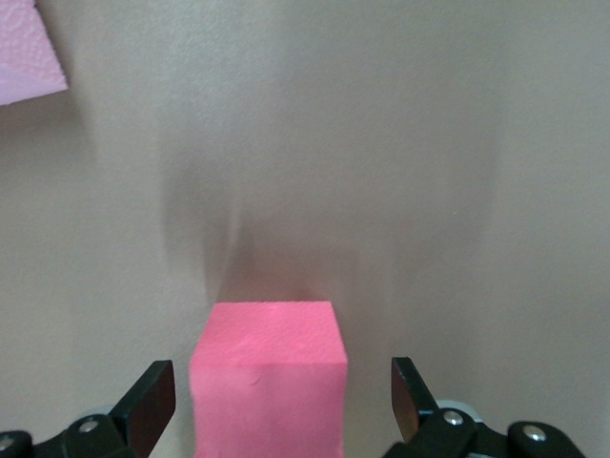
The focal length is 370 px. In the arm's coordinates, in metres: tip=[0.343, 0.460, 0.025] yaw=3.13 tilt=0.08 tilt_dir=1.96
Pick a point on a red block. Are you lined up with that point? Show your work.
Red block: at (272, 333)
Where the gripper would land: (283, 364)
Gap right in the image ≈ -0.003 m
Gap up in the image ≈ 0.018 m
Image right, in the arm's axes = (cos(yaw), sin(yaw)) = (cos(3.13), sin(3.13)) = (-1.000, 0.012)
Image up, in the arm's axes = (-sin(yaw), cos(yaw)) = (-0.012, -1.000)
Move = gap right · image right + gap up · image up = -0.003 · (-1.000, 0.012) + 0.018 · (-0.012, -1.000) = (0.003, -0.018) m
Goal = tip + move = (0.343, 0.460) + (0.003, -0.018) = (0.346, 0.442) m
Distance to move = √(0.003² + (-0.018)²) = 0.018 m
Lined up (within 0.02 m)? 0.018 < 0.02, so yes
